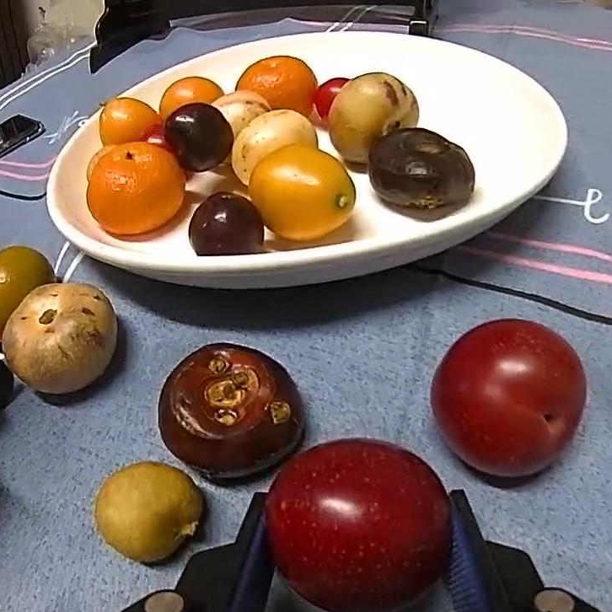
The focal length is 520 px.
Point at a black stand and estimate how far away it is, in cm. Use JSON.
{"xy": [131, 16], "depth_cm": 43.8}
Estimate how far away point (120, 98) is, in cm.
23.1
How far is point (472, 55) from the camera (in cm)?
26.4
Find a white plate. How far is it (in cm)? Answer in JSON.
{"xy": [478, 100], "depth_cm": 25.4}
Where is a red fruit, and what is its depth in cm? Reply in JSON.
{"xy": [357, 515], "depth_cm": 9.5}
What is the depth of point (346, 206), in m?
0.177
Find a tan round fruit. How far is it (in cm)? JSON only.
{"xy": [61, 332], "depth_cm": 14.8}
